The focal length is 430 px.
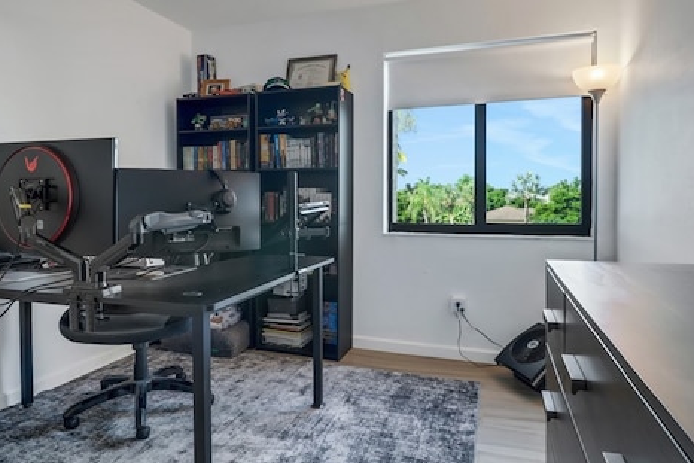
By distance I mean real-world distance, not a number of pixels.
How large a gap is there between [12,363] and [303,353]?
67.4 inches

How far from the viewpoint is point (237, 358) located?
305cm

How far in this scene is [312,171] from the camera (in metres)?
3.25

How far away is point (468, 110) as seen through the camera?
2999 mm

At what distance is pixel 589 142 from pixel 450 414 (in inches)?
76.1

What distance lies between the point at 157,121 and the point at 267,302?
1671mm

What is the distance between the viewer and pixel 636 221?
225 cm

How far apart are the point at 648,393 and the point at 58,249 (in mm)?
1585

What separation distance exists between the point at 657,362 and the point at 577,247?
2.46 m

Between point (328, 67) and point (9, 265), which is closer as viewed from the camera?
point (9, 265)

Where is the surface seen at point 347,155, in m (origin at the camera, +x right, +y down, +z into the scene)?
(0.01, -0.56, 3.14)

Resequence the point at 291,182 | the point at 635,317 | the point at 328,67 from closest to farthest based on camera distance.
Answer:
the point at 635,317
the point at 291,182
the point at 328,67

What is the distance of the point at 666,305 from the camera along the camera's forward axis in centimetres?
83

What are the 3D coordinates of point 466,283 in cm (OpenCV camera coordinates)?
(84, 36, 299)

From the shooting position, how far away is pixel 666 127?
1.83 metres

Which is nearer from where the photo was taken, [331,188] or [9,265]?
[9,265]

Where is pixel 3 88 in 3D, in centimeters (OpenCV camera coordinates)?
(-187, -78, 232)

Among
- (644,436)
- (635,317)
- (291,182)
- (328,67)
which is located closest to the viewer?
(644,436)

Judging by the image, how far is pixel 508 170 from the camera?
294 cm

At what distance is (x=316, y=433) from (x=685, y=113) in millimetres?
2088

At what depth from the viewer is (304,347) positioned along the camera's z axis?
3148 millimetres

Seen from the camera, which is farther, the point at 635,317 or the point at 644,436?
the point at 635,317

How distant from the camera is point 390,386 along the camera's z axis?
259 centimetres
